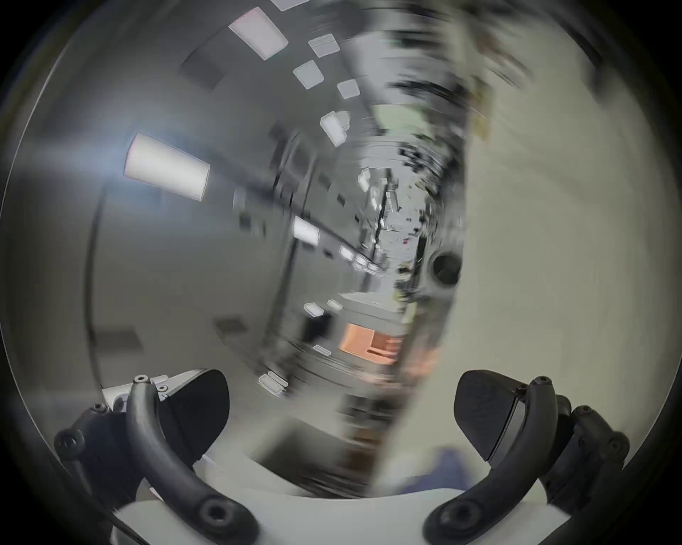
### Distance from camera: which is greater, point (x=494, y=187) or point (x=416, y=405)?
point (x=416, y=405)

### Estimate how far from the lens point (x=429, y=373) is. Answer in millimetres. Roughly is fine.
908

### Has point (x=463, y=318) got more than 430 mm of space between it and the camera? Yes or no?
Yes.

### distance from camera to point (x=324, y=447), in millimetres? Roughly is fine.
3921

